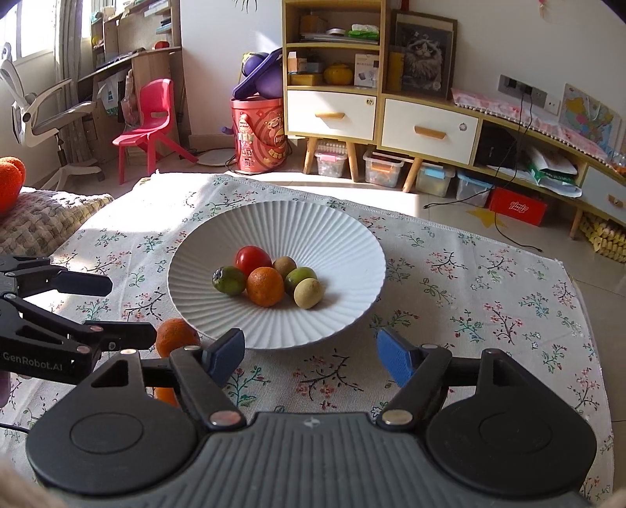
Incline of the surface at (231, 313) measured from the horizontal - 25°
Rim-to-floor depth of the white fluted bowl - 1.3 in
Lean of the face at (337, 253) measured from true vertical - 63°
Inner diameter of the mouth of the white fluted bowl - 7.7 in
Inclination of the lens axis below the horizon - 40°
